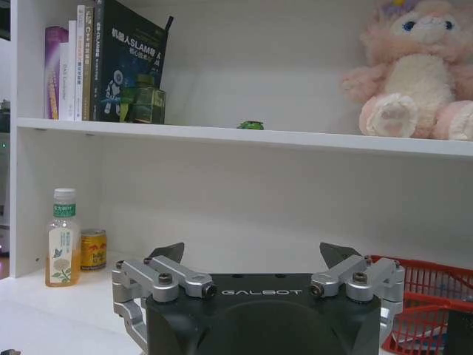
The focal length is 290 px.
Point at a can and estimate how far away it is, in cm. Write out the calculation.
Position in the image: (94, 248)
Edges: (93, 229), (93, 270)
Span in the image = 270 − 229 = 41 px
Real span ≈ 9.5 cm
Distance = focal length × real span / span in the image = 290 × 9.5 / 41 = 67.2 cm
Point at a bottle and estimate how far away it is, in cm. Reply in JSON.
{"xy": [63, 237], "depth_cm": 59.0}
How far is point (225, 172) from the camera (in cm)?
71.2
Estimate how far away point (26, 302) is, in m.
0.535
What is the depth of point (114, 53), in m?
0.610
